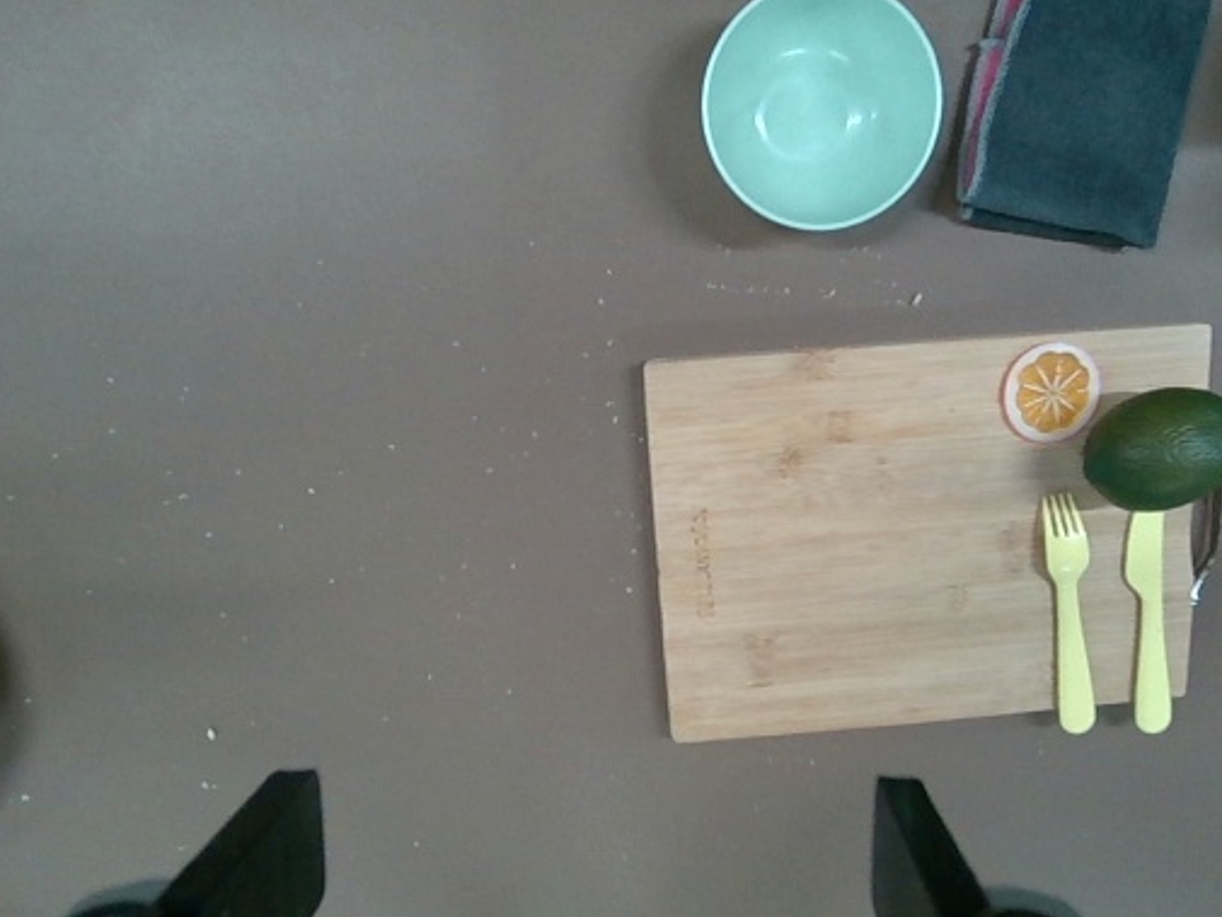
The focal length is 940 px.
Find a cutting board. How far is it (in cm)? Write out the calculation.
Location: (852, 581)
Endpoints: (925, 342), (952, 718)
Span in pixels = sqrt((952 - 925)^2 + (718 - 342)^2) = 377 px
True span: about 23.7 cm
Depth = focal length * true span / span in pixels = 940 * 23.7 / 377 = 59.1 cm
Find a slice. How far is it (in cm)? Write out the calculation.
Location: (1053, 381)
Endpoints: (1051, 342), (1051, 441)
Span in pixels = 441 - 342 = 99 px
True span: about 5.7 cm
Depth = focal length * true span / span in pixels = 940 * 5.7 / 99 = 54.1 cm
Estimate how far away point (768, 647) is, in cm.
56.8
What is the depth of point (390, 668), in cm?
57.6
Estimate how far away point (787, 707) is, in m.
0.58
